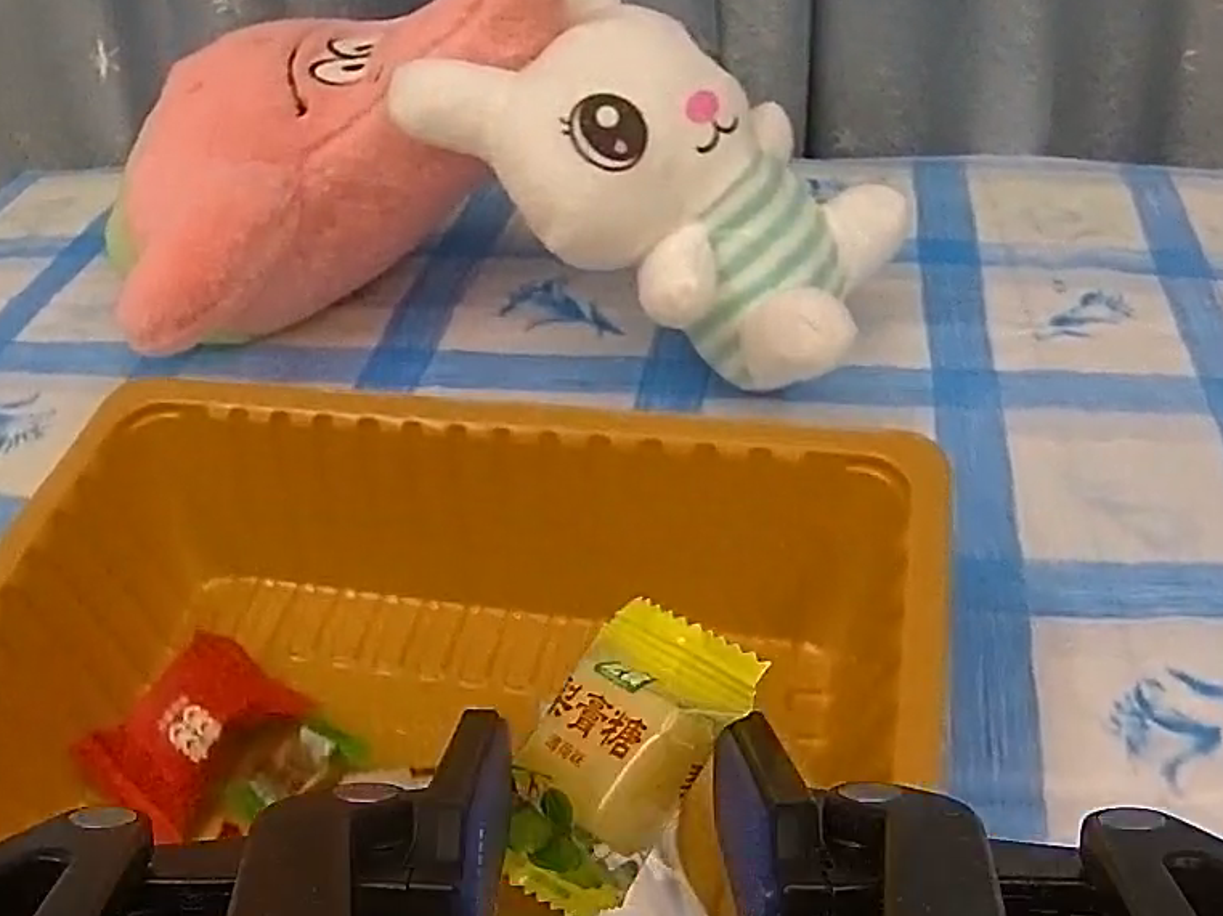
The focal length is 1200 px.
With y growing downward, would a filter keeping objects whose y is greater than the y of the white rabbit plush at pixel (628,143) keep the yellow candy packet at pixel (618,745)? yes
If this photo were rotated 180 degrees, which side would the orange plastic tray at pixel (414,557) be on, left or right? right
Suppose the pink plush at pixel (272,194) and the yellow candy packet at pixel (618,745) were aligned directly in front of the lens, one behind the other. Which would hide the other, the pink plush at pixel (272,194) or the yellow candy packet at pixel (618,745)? the yellow candy packet
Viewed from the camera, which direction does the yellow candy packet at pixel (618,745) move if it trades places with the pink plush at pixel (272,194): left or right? left
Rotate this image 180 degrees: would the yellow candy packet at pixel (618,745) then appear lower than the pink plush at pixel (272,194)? no
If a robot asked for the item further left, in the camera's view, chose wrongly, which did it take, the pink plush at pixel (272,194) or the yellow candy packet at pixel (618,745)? the yellow candy packet
